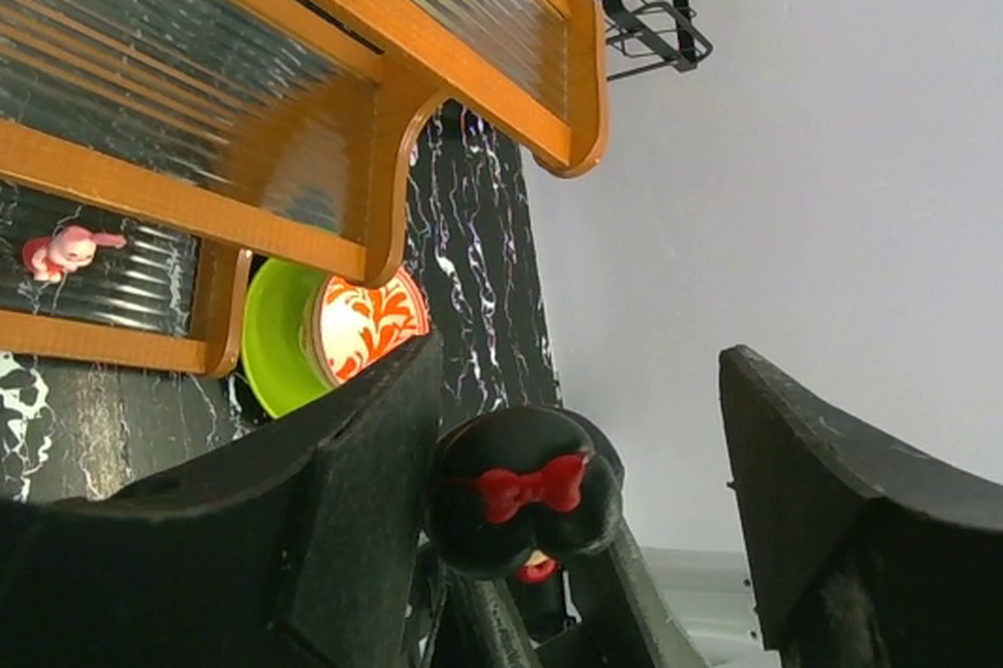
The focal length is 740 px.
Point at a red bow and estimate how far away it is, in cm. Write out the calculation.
Pixel: (556, 486)
Endpoints: (484, 499), (580, 481)
Apparent size = sqrt((580 - 484)**2 + (499 - 481)**2) = 98 px
Real size ~ 1.7 cm
Depth = focal length * real size / apparent size = 740 * 1.7 / 98 = 12.8 cm
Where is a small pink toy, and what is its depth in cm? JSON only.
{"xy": [49, 258], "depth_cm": 37.5}
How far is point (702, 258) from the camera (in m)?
0.880
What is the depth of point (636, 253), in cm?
91.2
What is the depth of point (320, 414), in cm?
9.6
